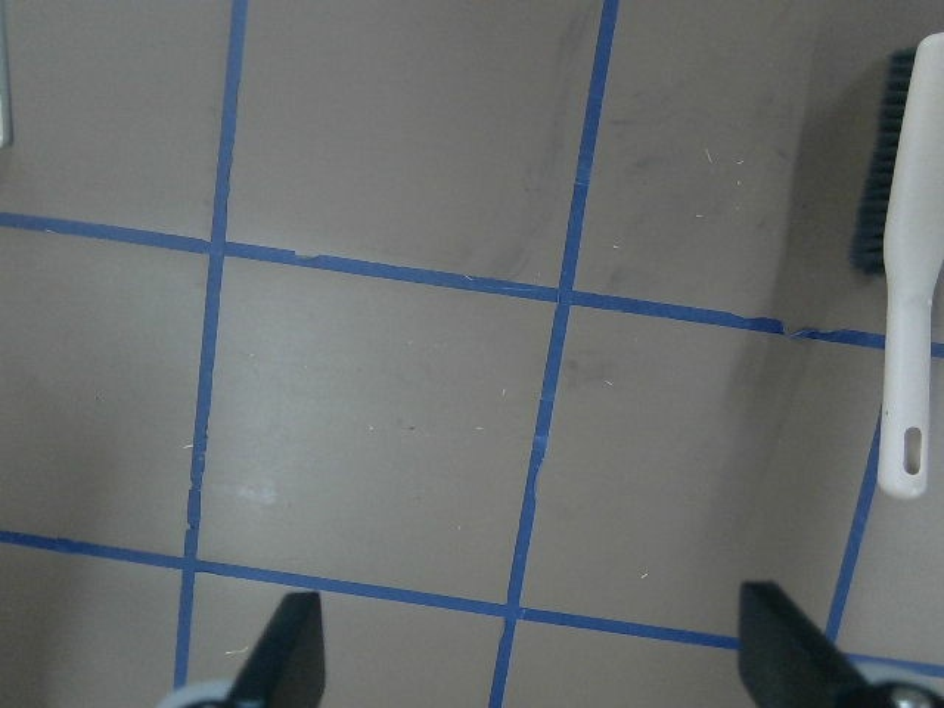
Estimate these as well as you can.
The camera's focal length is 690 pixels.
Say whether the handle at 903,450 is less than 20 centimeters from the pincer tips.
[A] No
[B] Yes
[A]
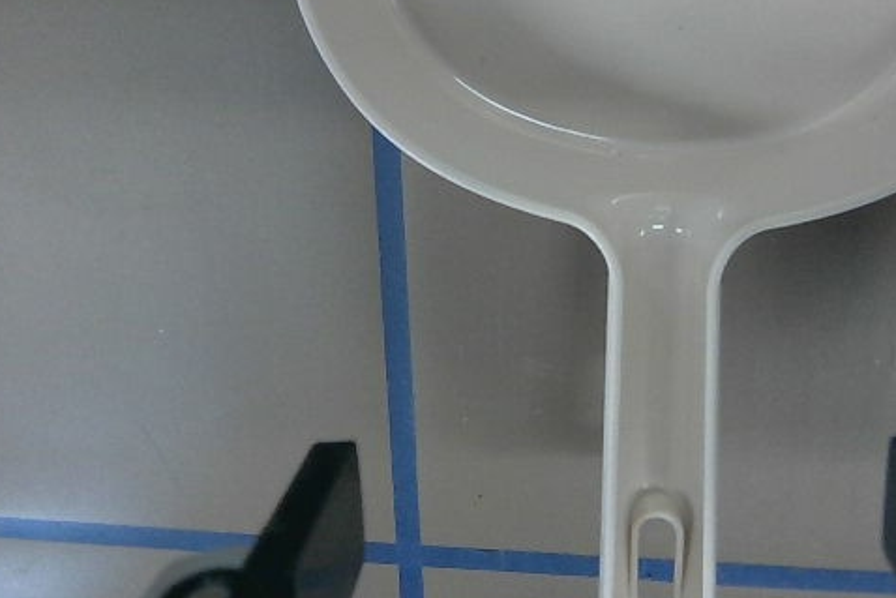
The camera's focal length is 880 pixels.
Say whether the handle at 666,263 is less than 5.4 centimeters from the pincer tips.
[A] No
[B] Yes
[A]
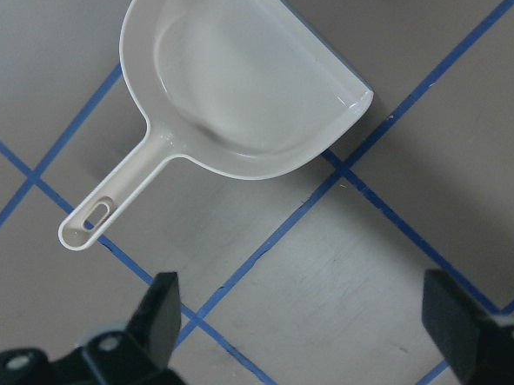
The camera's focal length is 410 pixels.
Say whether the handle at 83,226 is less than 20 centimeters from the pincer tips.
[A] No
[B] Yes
[A]
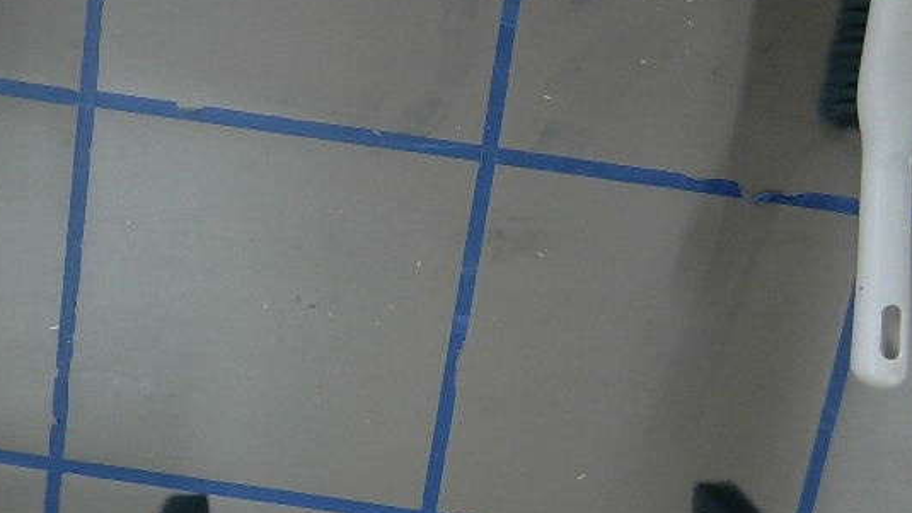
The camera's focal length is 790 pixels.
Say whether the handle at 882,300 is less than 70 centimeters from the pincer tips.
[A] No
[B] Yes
[B]
